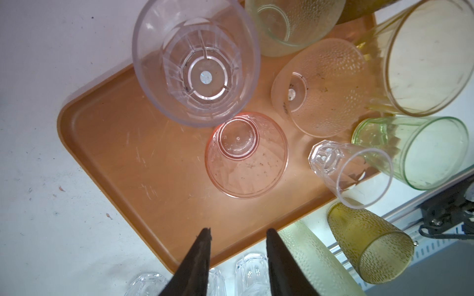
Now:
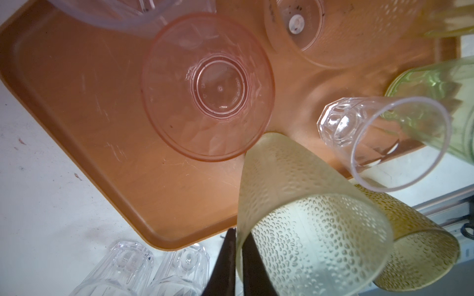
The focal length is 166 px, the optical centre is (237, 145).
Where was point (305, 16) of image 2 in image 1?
[295, 90]
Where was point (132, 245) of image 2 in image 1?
[152, 277]
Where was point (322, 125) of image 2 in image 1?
[312, 159]
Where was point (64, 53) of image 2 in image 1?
[115, 117]
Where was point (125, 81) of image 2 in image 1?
[162, 136]
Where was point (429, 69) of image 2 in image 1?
[379, 122]
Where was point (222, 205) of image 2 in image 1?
[237, 230]
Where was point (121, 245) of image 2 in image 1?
[142, 278]
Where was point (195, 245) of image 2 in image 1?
[212, 269]
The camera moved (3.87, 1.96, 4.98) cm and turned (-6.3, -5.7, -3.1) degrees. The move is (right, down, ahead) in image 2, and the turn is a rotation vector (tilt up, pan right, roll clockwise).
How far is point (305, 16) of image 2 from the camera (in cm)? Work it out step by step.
In image 1: (295, 90)
Lens distortion: small, but non-square pixels can throw off triangulation
Depth by eye ≈ 14.3 cm
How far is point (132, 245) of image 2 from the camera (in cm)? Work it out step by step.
In image 1: (152, 277)
Lens distortion: small, but non-square pixels can throw off triangulation
Depth by eye ≈ 23.9 cm
